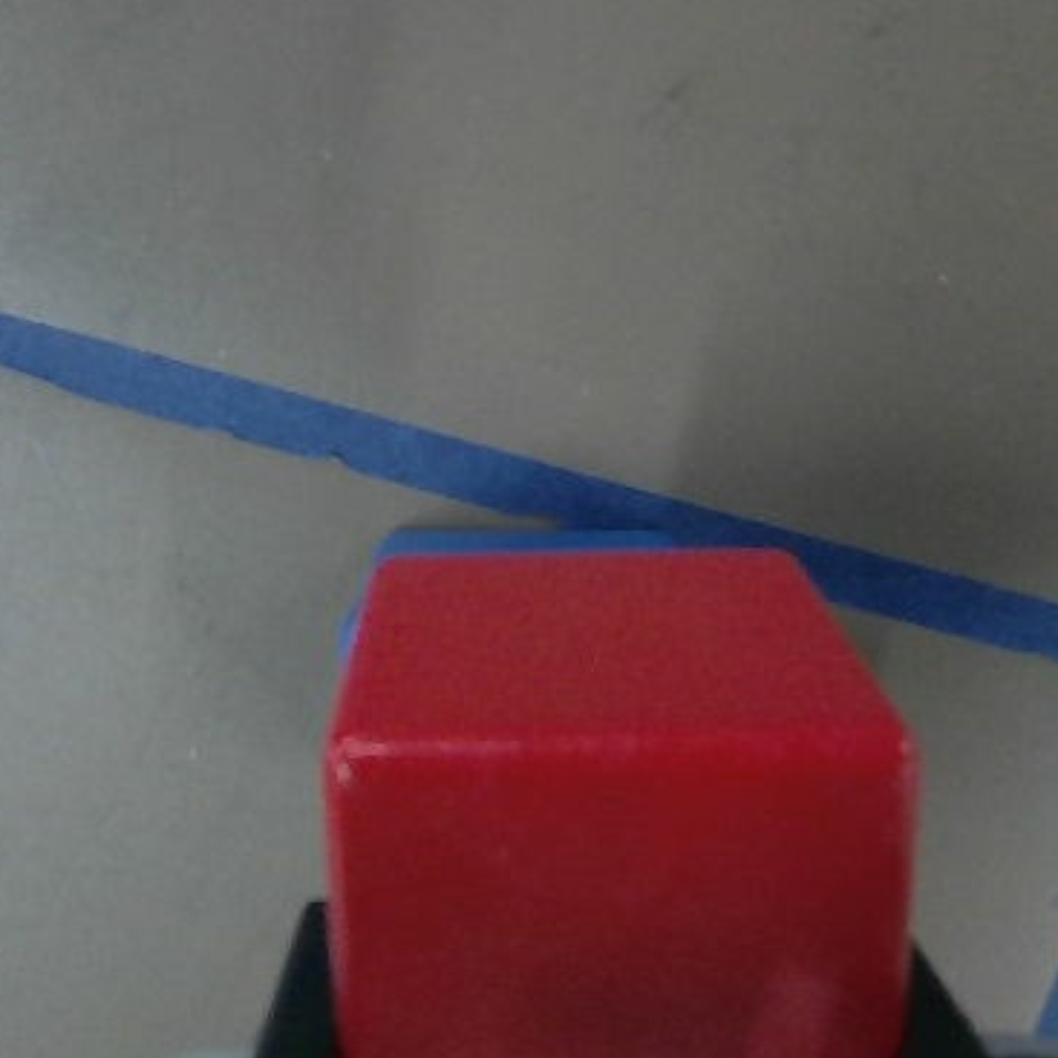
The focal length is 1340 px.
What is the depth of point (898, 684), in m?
0.225
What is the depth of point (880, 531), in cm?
22.0
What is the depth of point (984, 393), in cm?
21.5
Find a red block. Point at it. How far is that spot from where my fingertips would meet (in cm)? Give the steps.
Where the fingertips would meet: at (591, 970), depth: about 16.0 cm
Red block: at (624, 774), depth: about 11.8 cm
Ahead = object depth - fingertip depth = 11.8 - 16.0 = -4.2 cm
Right of the fingertips: about 0.0 cm
Down from the fingertips: about -3.2 cm
Straight-line distance = sqrt(ahead^2 + right^2 + down^2) = sqrt((-4.2)^2 + 0.0^2 + (-3.2)^2) = 5.3 cm
